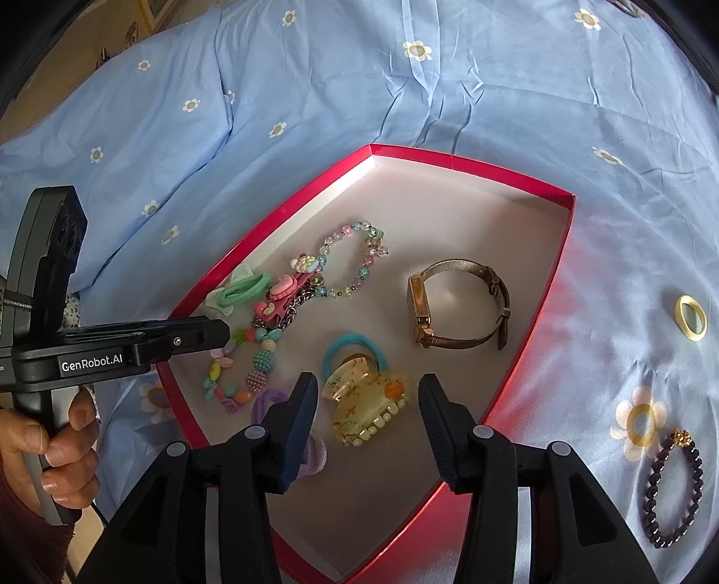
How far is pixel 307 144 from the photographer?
15.94 inches

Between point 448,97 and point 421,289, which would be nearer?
point 421,289

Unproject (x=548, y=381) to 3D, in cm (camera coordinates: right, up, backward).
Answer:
(9.5, -3.8, -11.7)

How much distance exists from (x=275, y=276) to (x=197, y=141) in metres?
0.635

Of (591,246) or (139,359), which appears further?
(591,246)

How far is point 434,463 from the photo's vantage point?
0.110 m

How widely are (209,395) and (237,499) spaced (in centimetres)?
13.3

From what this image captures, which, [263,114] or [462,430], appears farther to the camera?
[263,114]

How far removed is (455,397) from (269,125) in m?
0.645

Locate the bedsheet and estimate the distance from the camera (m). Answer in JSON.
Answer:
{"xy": [314, 90], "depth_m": 0.418}

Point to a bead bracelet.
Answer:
[354,260]

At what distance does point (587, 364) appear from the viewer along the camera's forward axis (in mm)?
115

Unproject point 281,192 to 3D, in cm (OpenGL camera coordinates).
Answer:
(-9.3, 12.8, -27.7)

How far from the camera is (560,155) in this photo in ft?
0.704

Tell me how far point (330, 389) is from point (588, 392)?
13.5 cm

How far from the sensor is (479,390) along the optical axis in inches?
4.90

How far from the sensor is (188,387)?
0.167 meters

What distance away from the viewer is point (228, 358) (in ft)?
0.563

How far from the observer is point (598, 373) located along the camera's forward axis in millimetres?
109
